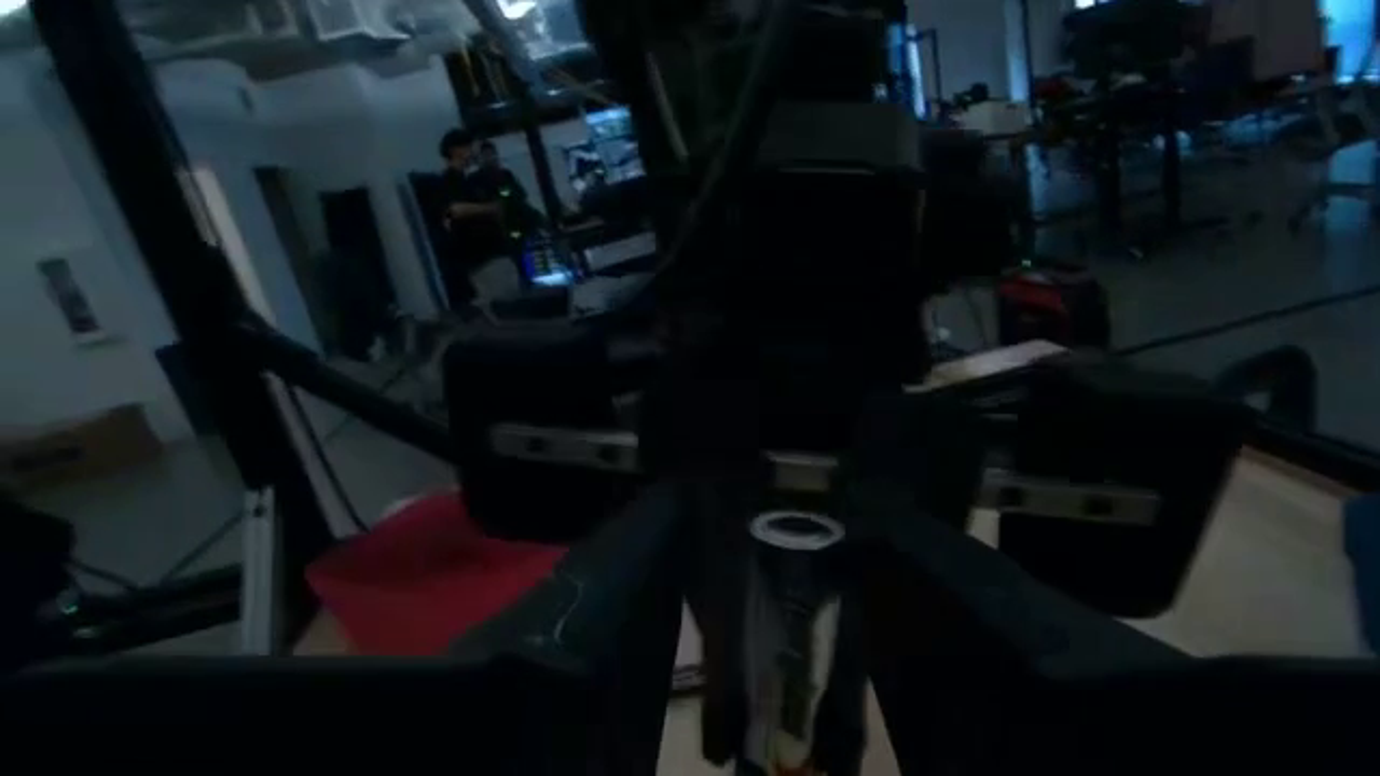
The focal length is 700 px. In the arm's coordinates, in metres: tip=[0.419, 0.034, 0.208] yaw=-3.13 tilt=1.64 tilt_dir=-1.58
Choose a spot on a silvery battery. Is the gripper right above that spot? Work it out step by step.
Silvery battery: at (788, 589)
Where the gripper would land: (778, 581)
Offset right in the picture: about 0.002 m
Offset up in the picture: about -0.006 m
Picture right, in the arm's axes = (cos(yaw), sin(yaw)) = (cos(-3.13), sin(-3.13)) = (-1.000, -0.012)
Picture up, in the arm's axes = (-sin(yaw), cos(yaw)) = (0.012, -1.000)
Move = offset right * picture right + offset up * picture up = 0.002 * (-1.000, -0.012) + (-0.006) * (0.012, -1.000) = (-0.002, 0.006) m
Target = tip + move = (0.419, 0.034) + (-0.002, 0.006) = (0.417, 0.040) m
Length of the move = sqrt((-0.002)^2 + 0.006^2) = 0.006 m
Lined up (within 0.02 m)? 0.006 < 0.02, so yes
